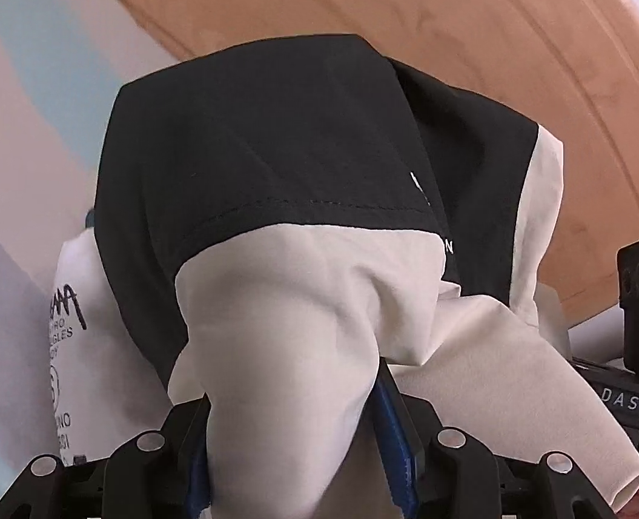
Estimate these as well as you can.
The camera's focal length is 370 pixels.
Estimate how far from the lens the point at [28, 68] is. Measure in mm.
Close to 330 mm.

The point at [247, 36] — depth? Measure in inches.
Depth: 20.1 in.

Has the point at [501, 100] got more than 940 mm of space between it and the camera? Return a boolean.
false

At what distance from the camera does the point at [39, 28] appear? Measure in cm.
It's about 35.0 cm away.

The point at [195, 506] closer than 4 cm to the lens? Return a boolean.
false

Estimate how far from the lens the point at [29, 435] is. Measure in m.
It's about 0.207 m away.

